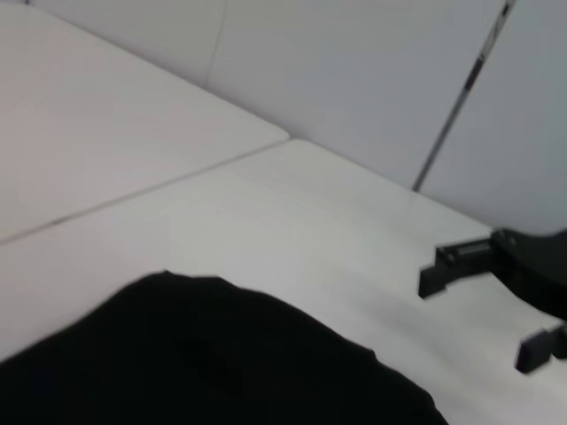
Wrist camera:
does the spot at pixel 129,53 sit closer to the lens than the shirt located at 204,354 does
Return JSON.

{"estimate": false}

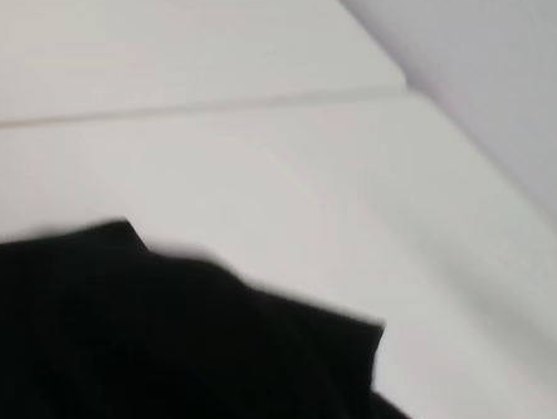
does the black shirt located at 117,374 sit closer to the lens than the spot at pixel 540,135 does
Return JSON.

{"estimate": true}

